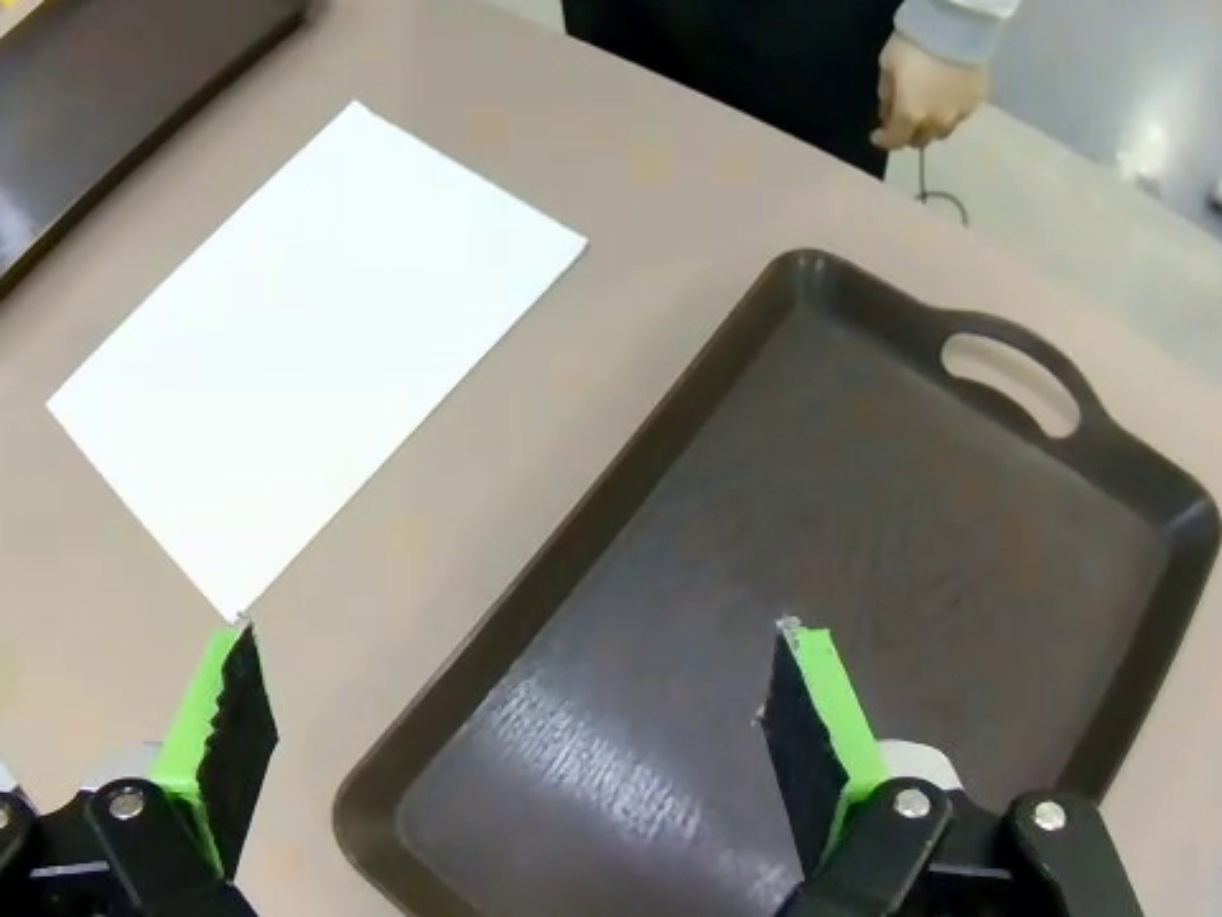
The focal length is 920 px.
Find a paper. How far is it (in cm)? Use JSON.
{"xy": [291, 352], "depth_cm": 53.3}
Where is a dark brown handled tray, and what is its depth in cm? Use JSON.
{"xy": [1004, 574], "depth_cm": 40.1}
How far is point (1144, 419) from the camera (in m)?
0.42
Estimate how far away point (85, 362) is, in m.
0.56
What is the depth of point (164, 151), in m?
0.64
